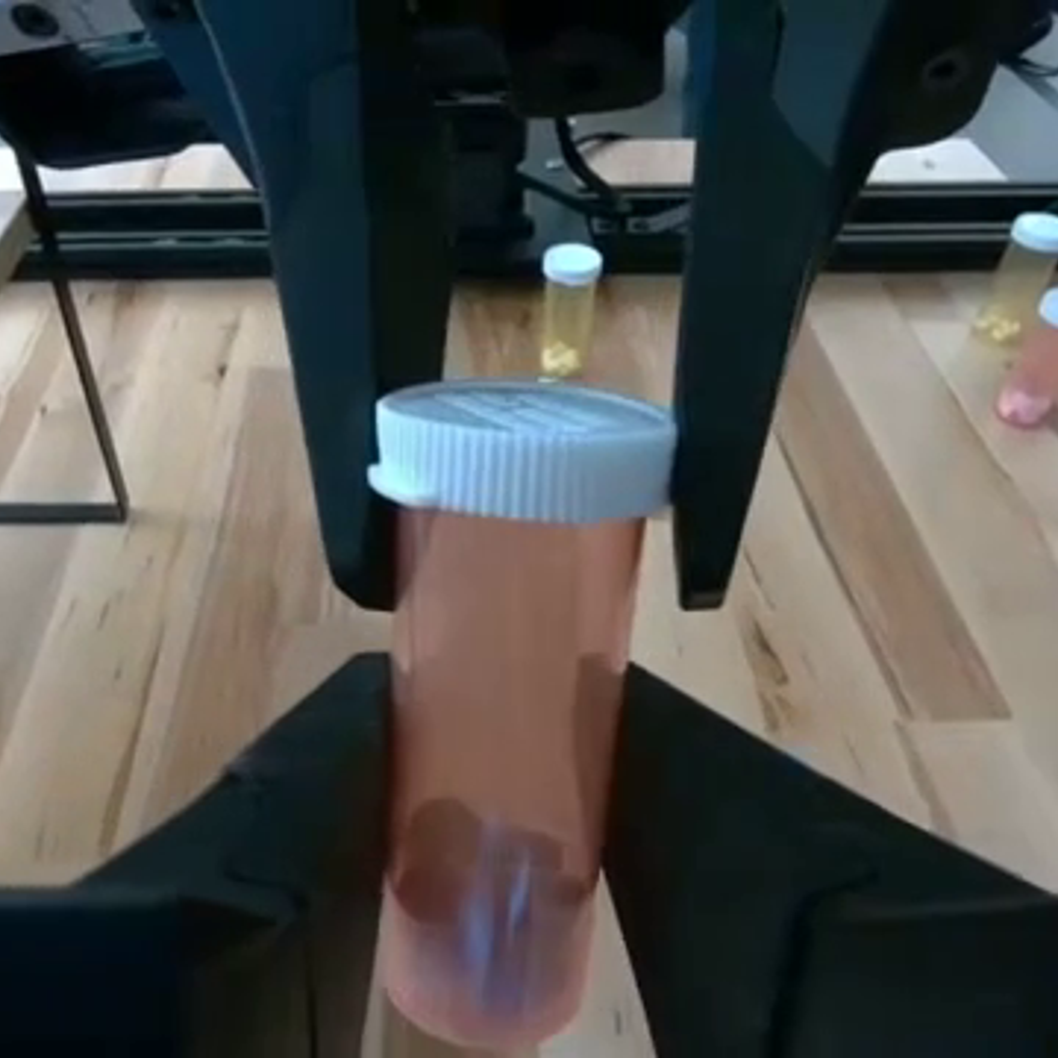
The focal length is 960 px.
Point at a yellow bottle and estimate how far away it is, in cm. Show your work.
Pixel: (1041, 245)
Edges: (991, 340), (1053, 217)
Apparent size = sqrt((1053 - 991)^2 + (340 - 217)^2) = 138 px
True size ≈ 6.4 cm
Distance = focal length * true size / apparent size = 960 * 6.4 / 138 = 44.5 cm
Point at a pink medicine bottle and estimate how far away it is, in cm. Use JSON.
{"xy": [524, 465], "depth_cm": 8.1}
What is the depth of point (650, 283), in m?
0.539
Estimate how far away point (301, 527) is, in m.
0.404
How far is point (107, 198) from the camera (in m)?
0.577
